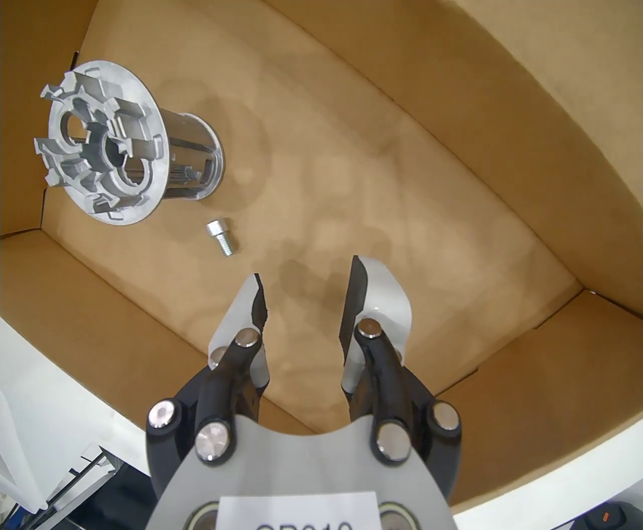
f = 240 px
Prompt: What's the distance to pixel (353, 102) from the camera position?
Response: 10.9 cm

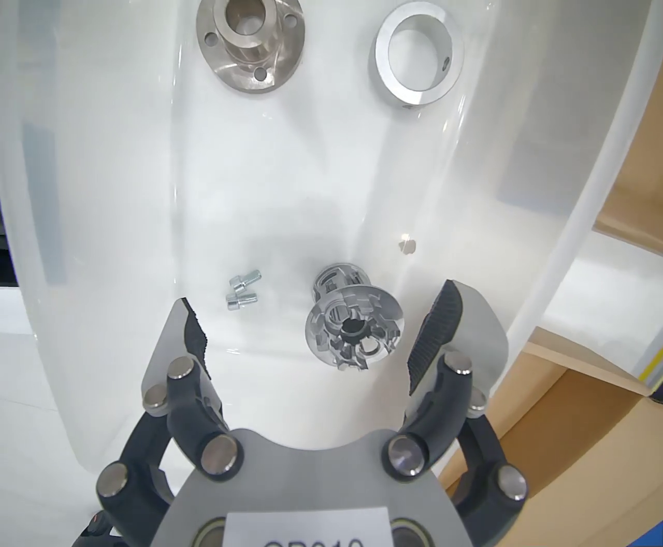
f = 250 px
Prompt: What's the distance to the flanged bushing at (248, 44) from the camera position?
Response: 12.5 cm

